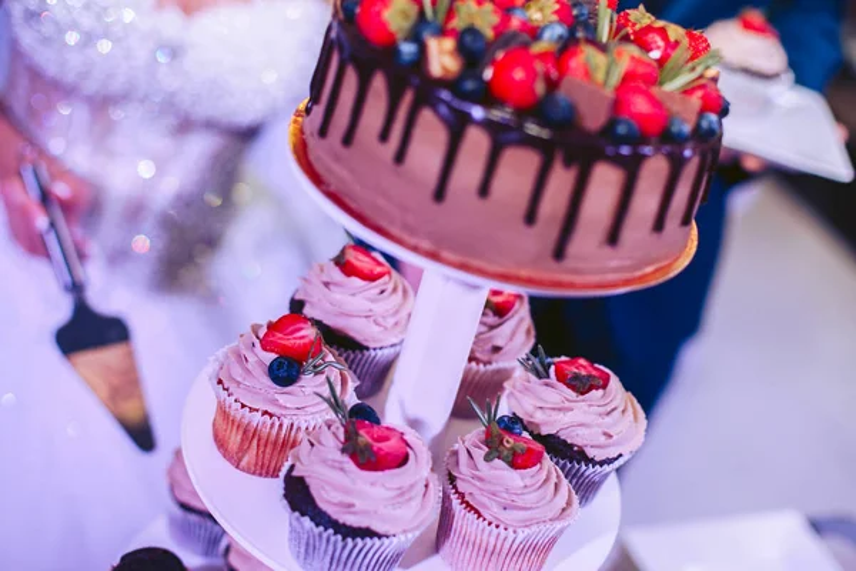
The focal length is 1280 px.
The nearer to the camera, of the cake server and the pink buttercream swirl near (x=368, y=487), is the pink buttercream swirl.
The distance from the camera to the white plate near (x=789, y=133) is 44.3 inches.
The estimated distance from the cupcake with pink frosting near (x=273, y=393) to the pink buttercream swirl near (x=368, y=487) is 3.2 inches.
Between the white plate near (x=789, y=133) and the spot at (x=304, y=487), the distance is 26.0 inches.
